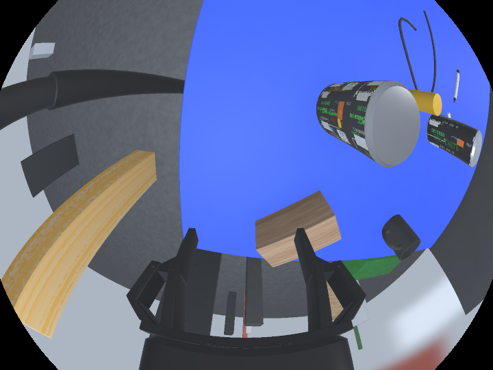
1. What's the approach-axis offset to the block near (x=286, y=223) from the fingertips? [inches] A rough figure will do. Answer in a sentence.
To be level with the block near (x=286, y=223), the gripper must still advance 3 inches.
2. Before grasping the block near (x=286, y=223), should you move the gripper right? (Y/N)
Y.
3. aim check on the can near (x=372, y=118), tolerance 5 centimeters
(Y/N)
N.
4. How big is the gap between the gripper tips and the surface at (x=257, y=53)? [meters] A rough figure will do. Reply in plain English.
Straight-line range from the fingertips to the surface at (x=257, y=53): 0.20 meters.
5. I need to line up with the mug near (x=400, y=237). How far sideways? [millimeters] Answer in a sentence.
Lining my fingers up with the mug near (x=400, y=237) takes a sideways move of 328 millimeters right.
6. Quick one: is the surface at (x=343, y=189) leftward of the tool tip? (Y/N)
N.
